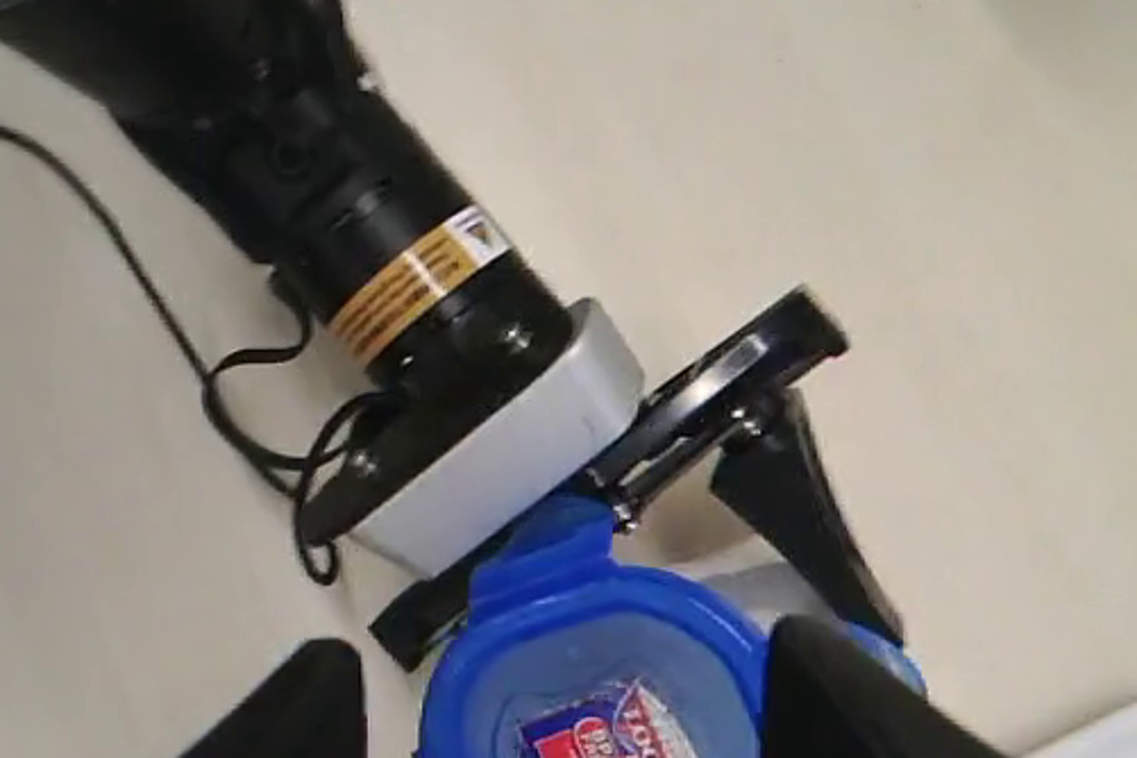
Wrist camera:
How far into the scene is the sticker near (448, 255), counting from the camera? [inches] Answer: 10.2
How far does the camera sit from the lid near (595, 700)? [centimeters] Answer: 17.7
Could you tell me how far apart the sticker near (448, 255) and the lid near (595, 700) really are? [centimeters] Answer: 12.2
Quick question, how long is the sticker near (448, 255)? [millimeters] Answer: 47
